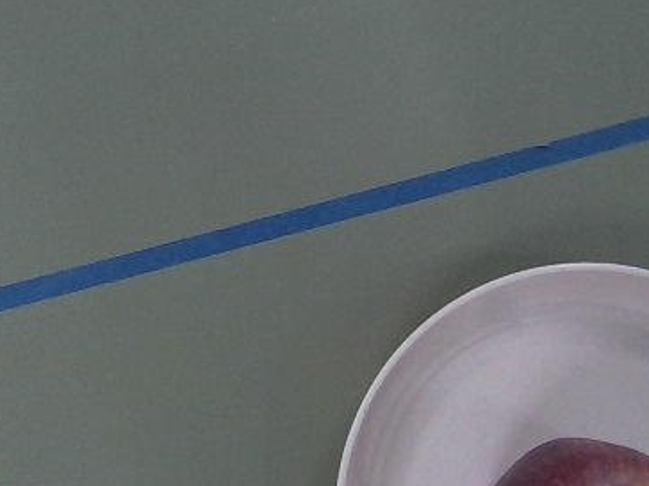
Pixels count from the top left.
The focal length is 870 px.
> Would you say the spot at (x=587, y=200) lies more than 20 centimeters from where the camera is?
yes
> What is the distance between the camera and the spot at (x=478, y=328)?
34.8 centimeters
> Range to the spot at (x=421, y=171)?
37.0 centimeters
> Tell me the distance from the viewpoint to the spot at (x=154, y=444).
35.6 centimeters
> Guess how far the spot at (x=232, y=312) is from the lens.
36.3 centimeters
> From the camera, how far is the spot at (x=334, y=397)?
35.7 centimeters
> How far into the scene is the spot at (x=427, y=24), counting from the camera?
38.0 centimeters
